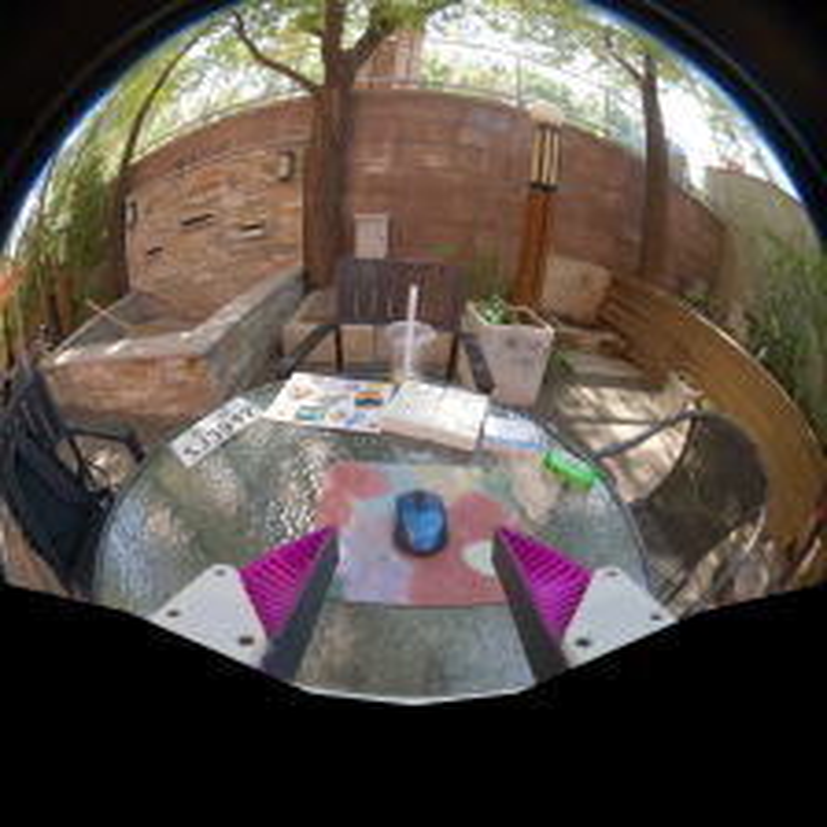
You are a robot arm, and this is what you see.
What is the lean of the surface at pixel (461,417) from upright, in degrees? 88 degrees
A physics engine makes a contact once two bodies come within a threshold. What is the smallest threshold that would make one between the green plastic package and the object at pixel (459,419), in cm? 11 cm
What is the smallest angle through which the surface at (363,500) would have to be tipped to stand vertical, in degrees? 90 degrees
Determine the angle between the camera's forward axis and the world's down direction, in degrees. 53 degrees
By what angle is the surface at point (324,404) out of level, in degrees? 2 degrees
